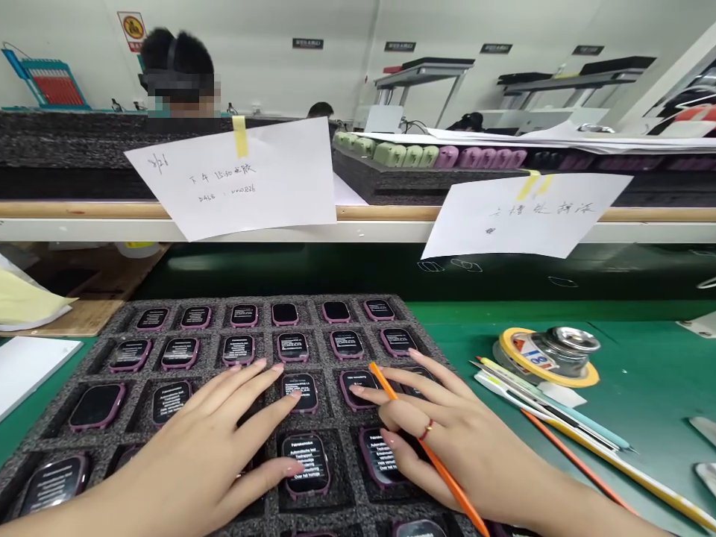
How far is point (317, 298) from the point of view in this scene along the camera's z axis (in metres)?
0.380

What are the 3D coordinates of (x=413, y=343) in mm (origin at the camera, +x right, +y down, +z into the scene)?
(68, 132, 348)

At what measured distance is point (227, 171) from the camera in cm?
16.5

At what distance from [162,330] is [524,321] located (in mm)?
572

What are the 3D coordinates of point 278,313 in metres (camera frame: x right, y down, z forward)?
(-0.134, 0.102, 0.385)

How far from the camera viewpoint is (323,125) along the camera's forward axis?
157mm

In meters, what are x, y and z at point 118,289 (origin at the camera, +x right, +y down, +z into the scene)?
(-0.406, 0.048, 0.317)

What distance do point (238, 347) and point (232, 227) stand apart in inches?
7.86

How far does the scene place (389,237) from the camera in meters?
0.259

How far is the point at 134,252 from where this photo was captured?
376 millimetres

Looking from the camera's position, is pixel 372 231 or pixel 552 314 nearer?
pixel 372 231

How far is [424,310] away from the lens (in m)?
0.473

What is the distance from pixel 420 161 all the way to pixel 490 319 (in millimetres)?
380

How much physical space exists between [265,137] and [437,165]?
155 millimetres

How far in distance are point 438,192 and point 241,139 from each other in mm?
174

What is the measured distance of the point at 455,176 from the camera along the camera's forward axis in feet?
0.763

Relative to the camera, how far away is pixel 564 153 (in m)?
0.277

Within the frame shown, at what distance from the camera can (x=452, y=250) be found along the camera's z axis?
0.280m

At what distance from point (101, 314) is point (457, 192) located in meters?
0.500
